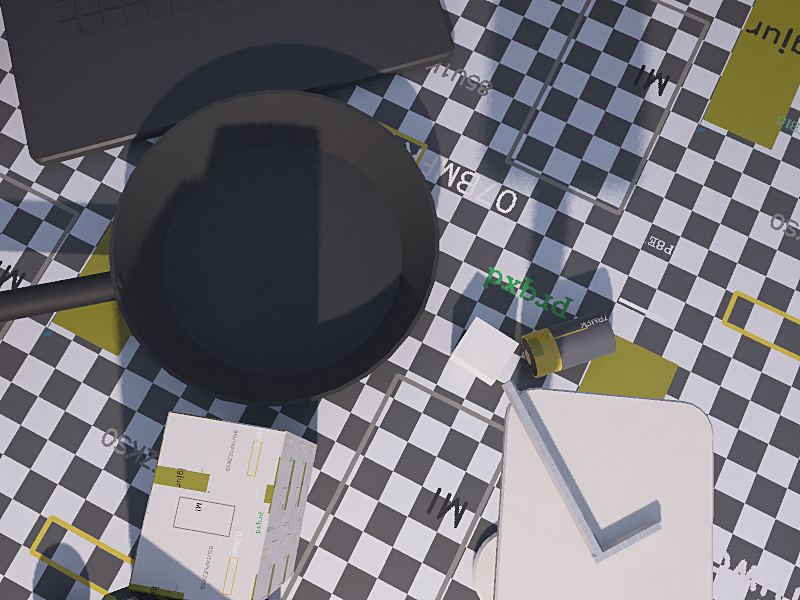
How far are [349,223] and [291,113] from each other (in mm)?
96

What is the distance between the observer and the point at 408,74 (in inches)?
25.90

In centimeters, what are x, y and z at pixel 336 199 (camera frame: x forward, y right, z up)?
(62.9, -5.0, 7.9)

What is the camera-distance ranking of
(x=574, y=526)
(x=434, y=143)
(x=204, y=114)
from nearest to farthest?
(x=574, y=526) → (x=204, y=114) → (x=434, y=143)

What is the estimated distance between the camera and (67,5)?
658mm

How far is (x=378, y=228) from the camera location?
624 millimetres

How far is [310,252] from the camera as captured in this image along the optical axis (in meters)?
0.619

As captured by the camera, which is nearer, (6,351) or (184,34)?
(6,351)

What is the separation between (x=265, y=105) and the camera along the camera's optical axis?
61.2 centimetres

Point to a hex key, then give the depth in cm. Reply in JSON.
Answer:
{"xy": [567, 492], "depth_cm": 33.4}

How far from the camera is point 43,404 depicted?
597 mm

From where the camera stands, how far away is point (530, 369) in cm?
59.8

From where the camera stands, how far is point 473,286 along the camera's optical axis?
0.617 metres

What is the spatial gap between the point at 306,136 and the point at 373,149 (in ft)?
0.191

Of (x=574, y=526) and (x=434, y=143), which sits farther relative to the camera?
(x=434, y=143)

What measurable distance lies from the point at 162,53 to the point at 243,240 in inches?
6.77

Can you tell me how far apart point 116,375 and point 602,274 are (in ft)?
1.245

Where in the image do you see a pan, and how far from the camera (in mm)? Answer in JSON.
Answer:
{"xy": [265, 250], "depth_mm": 620}

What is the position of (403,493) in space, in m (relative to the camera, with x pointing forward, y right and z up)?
(0.583, 0.003, -0.141)
